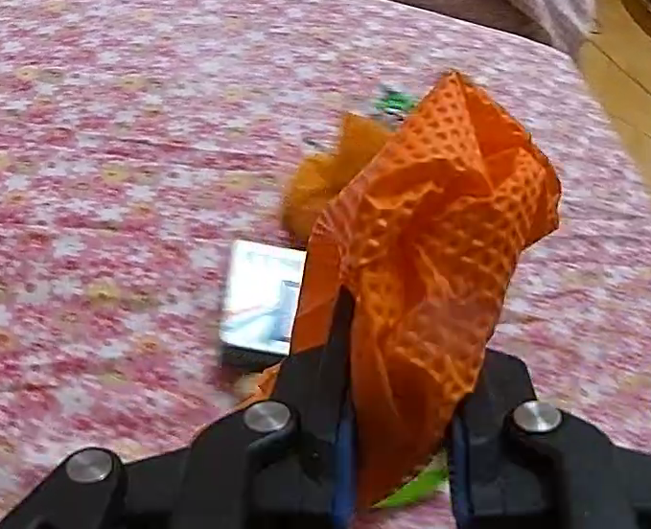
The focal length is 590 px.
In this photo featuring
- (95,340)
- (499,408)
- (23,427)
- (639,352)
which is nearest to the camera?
(499,408)

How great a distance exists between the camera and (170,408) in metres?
0.21

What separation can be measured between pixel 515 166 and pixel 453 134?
12 millimetres

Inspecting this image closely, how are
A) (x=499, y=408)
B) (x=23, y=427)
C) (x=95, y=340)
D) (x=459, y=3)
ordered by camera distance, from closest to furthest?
(x=499, y=408) → (x=23, y=427) → (x=95, y=340) → (x=459, y=3)

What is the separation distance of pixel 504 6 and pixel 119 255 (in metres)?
0.68

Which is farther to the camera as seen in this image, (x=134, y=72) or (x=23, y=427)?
(x=134, y=72)

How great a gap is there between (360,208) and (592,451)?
53 millimetres

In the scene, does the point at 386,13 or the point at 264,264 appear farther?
the point at 386,13

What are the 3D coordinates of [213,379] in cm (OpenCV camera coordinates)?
(-4.4, 4.5, 22.5)

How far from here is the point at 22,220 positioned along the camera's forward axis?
235 mm

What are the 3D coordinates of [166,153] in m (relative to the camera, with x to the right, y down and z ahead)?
(-0.080, -0.052, 0.283)

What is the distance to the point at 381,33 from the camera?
404 millimetres

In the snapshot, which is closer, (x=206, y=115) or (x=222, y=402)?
(x=222, y=402)

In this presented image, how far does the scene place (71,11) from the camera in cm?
32.2

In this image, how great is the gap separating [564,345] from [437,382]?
22.5cm

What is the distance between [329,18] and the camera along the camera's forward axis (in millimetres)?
392

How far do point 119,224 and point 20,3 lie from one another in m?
0.18

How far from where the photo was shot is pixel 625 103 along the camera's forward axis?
167.4 centimetres

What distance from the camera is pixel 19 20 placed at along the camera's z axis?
0.998 ft

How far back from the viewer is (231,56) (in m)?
0.34

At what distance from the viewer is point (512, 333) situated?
0.911ft

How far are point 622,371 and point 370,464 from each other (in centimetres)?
23.8

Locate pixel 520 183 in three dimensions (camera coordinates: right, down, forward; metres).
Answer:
(0.033, -0.013, 0.094)
